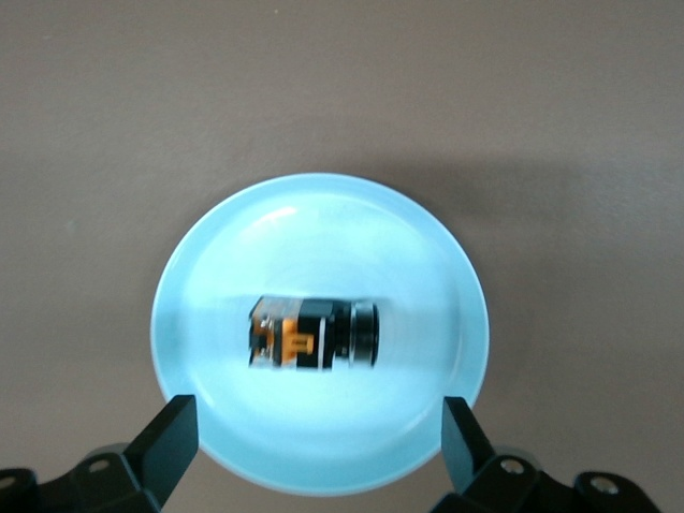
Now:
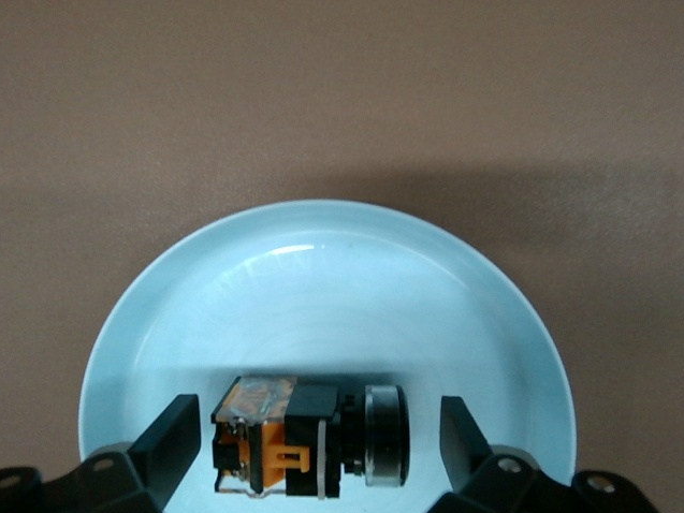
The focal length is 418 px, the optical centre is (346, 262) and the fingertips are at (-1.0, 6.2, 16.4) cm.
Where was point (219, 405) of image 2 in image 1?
[253, 309]
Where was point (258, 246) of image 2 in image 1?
[279, 204]
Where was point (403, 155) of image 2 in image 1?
[384, 144]
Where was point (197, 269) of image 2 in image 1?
[235, 219]
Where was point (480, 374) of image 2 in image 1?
[431, 302]
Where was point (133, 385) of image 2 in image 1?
[187, 303]
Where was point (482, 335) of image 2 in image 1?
[434, 275]
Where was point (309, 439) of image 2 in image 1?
[313, 331]
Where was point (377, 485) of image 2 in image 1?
[356, 366]
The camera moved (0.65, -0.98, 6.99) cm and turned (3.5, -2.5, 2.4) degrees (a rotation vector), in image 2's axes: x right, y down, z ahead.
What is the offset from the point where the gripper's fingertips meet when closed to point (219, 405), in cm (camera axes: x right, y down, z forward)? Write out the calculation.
Match in image 1: (253, 309)
Lens distortion: small
Corrected for the turn = (253, 309) rotated by (-3.5, 2.5, -2.4) degrees = (274, 338)
Disparity in y = 338 - 405 = -67 px
Pixels from centre = 338 - 262 = 76 px
Depth = (focal length · move down - pixels from centre · move ahead) / disparity = (418 · (-0.98) - 76 · 6.99) / (-67) = (-409.64 - 531.24) / (-67) = -940.88 / (-67) = 14.0 cm
Right of the camera = (x - centre x) · depth / focal length = (219 - 346) · 14.0 / 418 = -4.3 cm
Down from the camera = (y - centre y) · depth / focal length = (405 - 262) · 14.0 / 418 = 4.8 cm
Offset = (right, down, depth) - fingertips = (-4.3, 4.8, 14.0) - (-1.0, 6.2, 16.4) = (-3.3, -1.4, -2.4) cm
Is that point where the fingertips would close? maybe
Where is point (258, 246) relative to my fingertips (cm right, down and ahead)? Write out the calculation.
Match in image 1: (279, 204)
Lens distortion: small
Corrected for the turn = (279, 204) rotated by (-3.5, 2.5, -2.4) degrees = (296, 233)
Disparity in x = 296 - 258 = 38 px
Pixels from centre = 296 - 346 = -50 px
Depth = (focal length · move right - pixels from centre · move ahead) / disparity = (418 · 0.65 - (-50) · 6.99) / 38 = (271.7 - (-349.5)) / 38 = 621.2 / 38 = 16.3 cm
Right of the camera = (x - centre x) · depth / focal length = (258 - 346) · 16.3 / 418 = -3.4 cm
Down from the camera = (y - centre y) · depth / focal length = (246 - 262) · 16.3 / 418 = -0.6 cm
Offset = (right, down, depth) - fingertips = (-3.4, -0.6, 16.3) - (-1.0, 6.2, 16.4) = (-2.4, -6.8, -0.1) cm
Is that point where the fingertips would close? no
